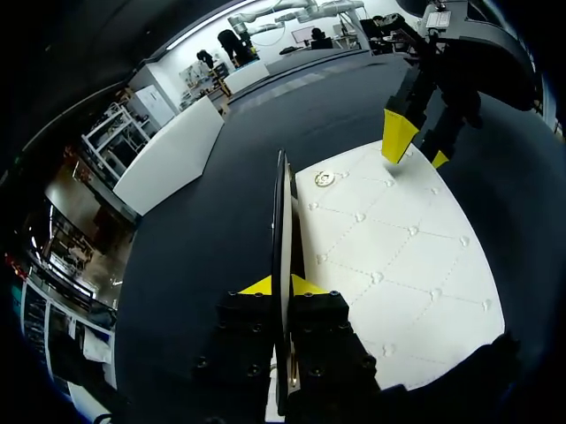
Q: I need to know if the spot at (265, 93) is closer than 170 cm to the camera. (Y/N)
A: Y
